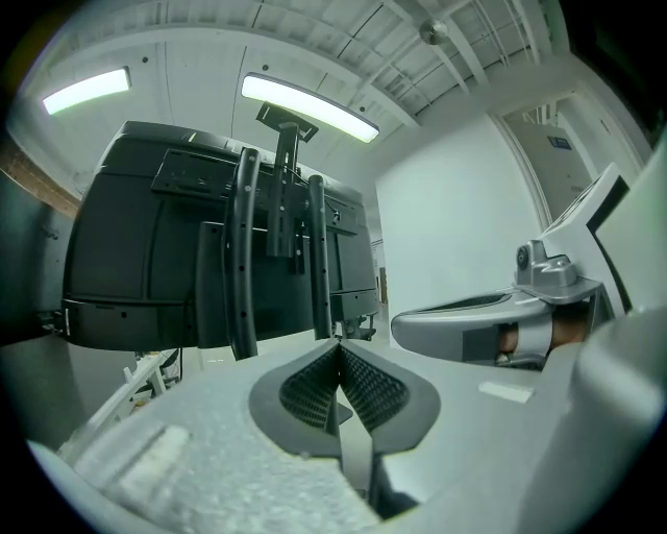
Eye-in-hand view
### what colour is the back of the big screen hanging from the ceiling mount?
The back of the screen is black.

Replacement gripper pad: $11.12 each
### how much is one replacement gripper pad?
$11.12 each

### Measure how much further back the spot at (327, 166) is relative to the spot at (298, 246). In m, please. Format: JSON
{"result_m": 1.659}

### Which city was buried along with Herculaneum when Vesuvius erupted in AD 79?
Pompeii was buried in that eruption.

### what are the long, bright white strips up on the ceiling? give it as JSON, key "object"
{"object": "ceiling lights"}

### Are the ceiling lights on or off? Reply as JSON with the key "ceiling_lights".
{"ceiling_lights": "on"}

### i need the depth for the spot at (276, 251)
In m, please. Format: JSON
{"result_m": 0.388}

